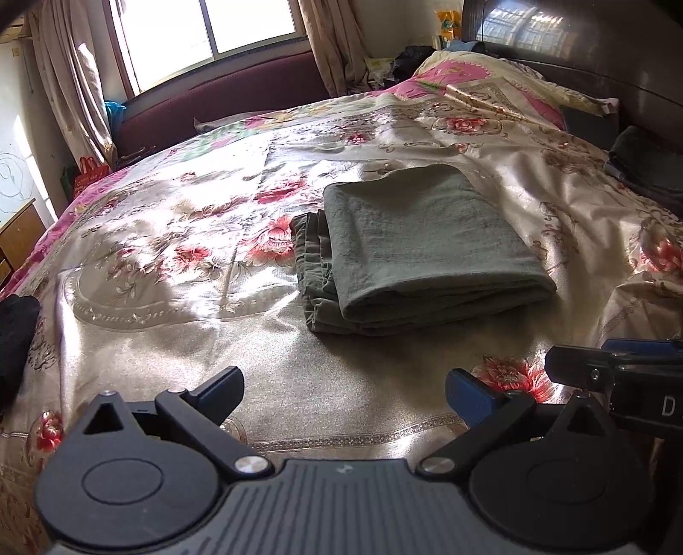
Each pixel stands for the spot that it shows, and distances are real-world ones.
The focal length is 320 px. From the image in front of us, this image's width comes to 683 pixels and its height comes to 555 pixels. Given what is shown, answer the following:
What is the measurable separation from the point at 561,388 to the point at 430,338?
10.2 centimetres

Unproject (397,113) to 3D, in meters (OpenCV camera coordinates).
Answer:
(0.137, -0.477, 0.723)

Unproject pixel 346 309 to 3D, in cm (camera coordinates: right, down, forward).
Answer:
(0.1, 0.7, 20.6)

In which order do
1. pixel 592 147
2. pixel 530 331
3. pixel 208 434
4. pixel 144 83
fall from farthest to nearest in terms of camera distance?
pixel 144 83 > pixel 592 147 > pixel 530 331 > pixel 208 434

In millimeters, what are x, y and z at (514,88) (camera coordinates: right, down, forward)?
(451, -558, 623)

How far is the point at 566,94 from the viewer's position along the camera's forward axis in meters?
0.57

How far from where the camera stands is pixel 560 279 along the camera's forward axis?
0.24 meters

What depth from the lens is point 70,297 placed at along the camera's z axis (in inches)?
13.64

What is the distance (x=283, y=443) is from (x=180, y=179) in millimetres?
715

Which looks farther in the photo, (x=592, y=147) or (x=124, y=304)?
(x=592, y=147)

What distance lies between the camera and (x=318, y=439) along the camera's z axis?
0.17 m

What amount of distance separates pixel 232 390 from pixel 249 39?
260.7 centimetres

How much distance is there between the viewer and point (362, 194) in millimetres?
332

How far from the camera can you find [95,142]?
1555mm

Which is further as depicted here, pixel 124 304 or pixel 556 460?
pixel 124 304

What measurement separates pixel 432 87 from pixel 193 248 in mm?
873

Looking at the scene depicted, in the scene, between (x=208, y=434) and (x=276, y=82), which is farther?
(x=276, y=82)

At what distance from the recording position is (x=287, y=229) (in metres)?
0.38

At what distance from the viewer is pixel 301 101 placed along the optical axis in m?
1.87

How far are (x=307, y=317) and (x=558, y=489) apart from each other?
0.723ft

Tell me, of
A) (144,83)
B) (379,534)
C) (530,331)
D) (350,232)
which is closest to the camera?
(379,534)

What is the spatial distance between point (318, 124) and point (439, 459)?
35.38 inches

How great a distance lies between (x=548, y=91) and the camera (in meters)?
0.59
